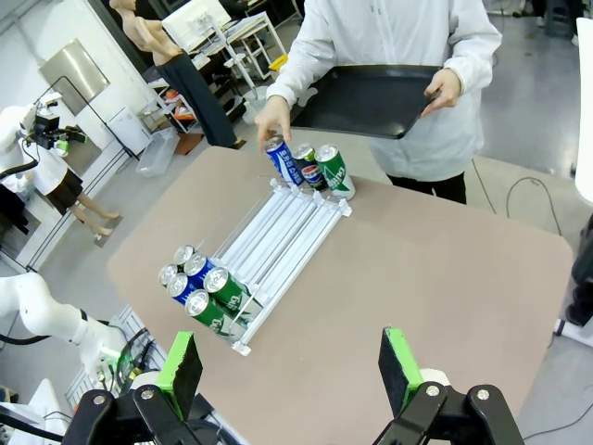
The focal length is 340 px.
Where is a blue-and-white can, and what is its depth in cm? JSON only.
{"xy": [276, 148], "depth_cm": 77.2}
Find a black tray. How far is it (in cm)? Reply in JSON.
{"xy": [377, 101], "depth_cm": 63.0}
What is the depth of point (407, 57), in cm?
61.6
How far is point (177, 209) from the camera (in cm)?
104.0
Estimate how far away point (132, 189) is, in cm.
344.9
